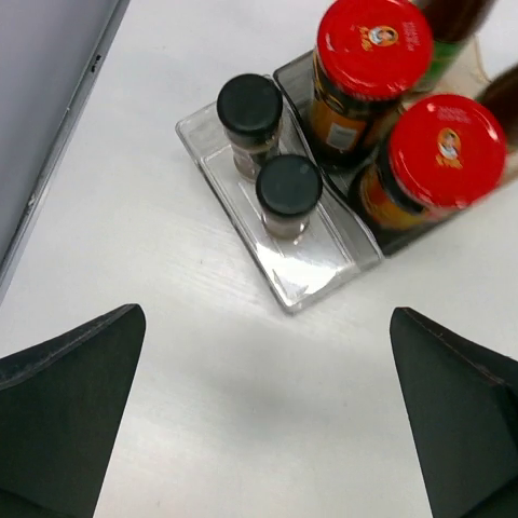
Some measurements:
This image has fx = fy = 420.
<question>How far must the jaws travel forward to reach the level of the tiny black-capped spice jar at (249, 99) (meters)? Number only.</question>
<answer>0.159</answer>
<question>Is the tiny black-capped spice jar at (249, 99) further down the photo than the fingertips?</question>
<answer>no</answer>
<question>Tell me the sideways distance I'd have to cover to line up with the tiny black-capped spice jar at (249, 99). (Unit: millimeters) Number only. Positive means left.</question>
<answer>15</answer>
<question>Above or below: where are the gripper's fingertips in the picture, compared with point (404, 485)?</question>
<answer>above</answer>
